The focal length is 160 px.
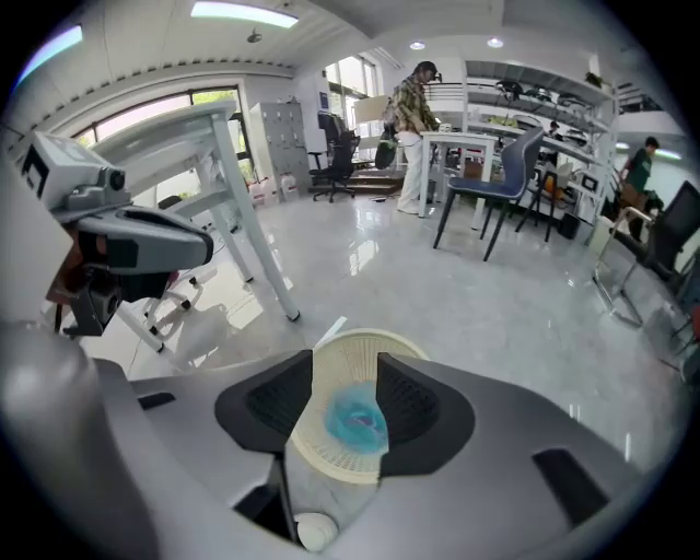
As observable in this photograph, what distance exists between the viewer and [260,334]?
2.203 ft

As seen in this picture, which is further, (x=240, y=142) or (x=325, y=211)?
(x=240, y=142)

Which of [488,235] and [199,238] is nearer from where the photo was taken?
[199,238]

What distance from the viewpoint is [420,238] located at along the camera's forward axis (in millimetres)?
1170

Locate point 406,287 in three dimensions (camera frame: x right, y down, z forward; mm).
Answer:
(302, 69, 798)

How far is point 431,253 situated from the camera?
1.004 m

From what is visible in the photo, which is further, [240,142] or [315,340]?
[240,142]

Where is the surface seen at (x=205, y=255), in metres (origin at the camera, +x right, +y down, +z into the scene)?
(-0.109, -0.014, 0.105)

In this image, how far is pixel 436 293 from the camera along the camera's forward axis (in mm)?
736

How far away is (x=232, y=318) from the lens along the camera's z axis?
756 mm

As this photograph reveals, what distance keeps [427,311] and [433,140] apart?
132.1cm

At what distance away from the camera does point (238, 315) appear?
768 millimetres

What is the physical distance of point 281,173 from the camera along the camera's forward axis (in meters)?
2.743

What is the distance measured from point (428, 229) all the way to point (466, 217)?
1.989 feet

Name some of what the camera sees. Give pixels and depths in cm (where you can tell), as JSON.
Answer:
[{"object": "blue trash", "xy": [356, 421]}, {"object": "bin", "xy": [348, 341], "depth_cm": 35.6}, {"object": "white shoe", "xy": [318, 533]}]

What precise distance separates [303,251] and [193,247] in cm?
115.0

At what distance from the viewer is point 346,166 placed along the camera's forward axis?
7.230 ft

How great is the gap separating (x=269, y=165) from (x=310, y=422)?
3.519 meters
